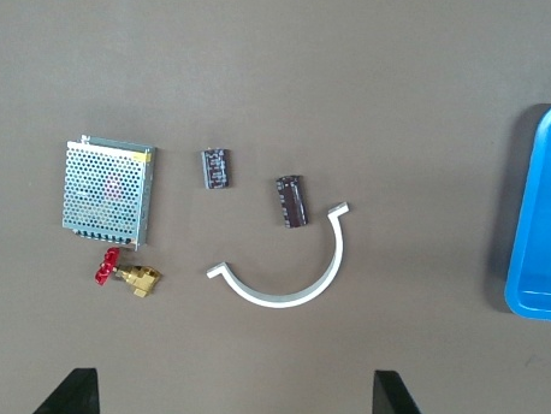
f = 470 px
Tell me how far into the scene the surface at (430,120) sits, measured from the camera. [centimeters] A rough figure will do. 57 cm
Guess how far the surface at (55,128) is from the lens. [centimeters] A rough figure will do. 59 cm
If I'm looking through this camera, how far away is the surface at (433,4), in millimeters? 549 mm
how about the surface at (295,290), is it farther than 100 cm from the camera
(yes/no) No
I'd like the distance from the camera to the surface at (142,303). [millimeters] 632 mm
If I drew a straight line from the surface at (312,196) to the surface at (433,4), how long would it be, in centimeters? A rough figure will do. 27 cm
